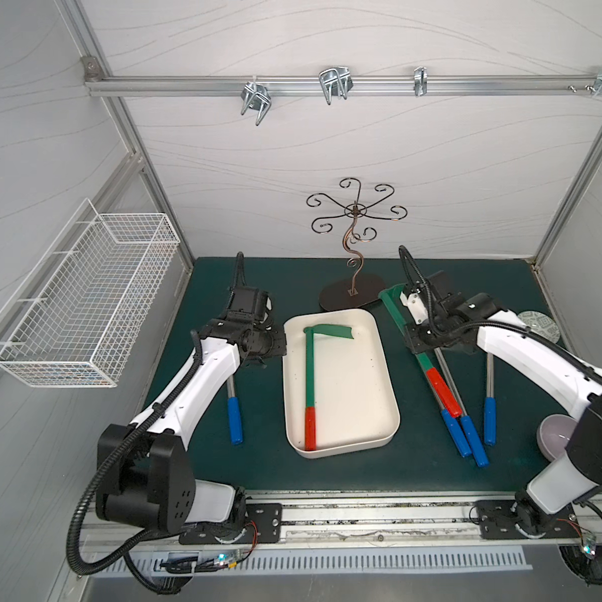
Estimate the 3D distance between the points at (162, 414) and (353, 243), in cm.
64.8
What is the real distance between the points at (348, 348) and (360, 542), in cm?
45.2
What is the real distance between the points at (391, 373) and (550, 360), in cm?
42.9
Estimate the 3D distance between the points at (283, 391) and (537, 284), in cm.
87.5
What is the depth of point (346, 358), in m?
1.006
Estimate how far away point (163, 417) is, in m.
0.451
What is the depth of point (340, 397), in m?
0.919
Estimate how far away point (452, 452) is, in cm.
84.1
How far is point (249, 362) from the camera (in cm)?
77.4
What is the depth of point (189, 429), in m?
0.469
